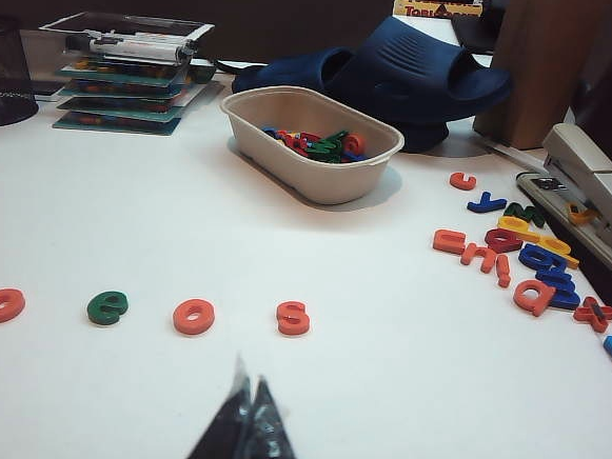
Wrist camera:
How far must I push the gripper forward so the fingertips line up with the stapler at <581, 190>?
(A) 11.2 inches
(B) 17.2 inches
(A) 11.2 inches

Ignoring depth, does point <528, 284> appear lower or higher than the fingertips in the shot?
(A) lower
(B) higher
(B) higher

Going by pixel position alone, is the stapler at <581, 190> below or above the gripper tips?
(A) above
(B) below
(A) above

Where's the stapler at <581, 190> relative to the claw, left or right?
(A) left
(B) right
(B) right

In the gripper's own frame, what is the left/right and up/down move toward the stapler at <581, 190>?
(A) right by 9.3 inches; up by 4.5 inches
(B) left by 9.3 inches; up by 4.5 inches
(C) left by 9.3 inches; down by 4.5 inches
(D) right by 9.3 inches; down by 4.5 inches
(D) right by 9.3 inches; down by 4.5 inches

